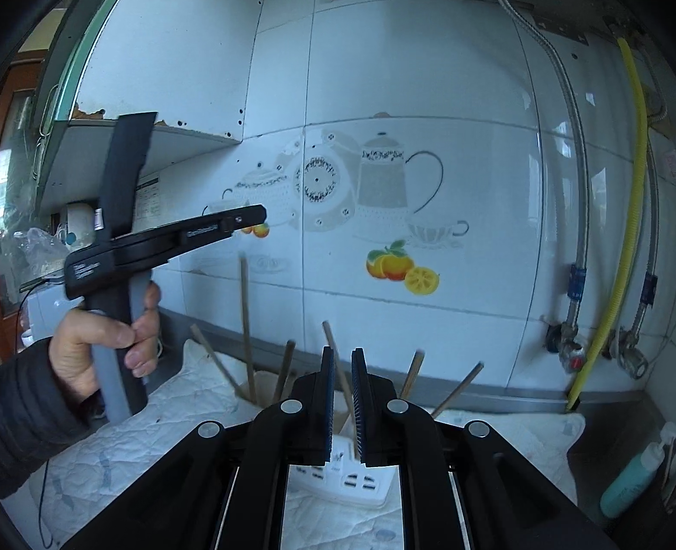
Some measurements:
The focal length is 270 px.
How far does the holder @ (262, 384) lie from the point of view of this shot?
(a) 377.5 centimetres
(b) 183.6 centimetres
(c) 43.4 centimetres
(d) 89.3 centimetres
c
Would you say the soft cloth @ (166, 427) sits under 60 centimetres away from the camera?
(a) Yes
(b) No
a
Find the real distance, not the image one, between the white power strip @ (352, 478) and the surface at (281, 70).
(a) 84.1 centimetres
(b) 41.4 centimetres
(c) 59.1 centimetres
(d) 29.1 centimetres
c
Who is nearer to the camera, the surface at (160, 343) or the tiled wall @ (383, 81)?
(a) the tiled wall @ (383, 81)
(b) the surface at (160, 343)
a
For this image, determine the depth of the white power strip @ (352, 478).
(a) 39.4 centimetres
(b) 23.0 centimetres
b
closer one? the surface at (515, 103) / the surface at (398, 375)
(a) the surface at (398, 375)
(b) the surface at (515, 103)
b
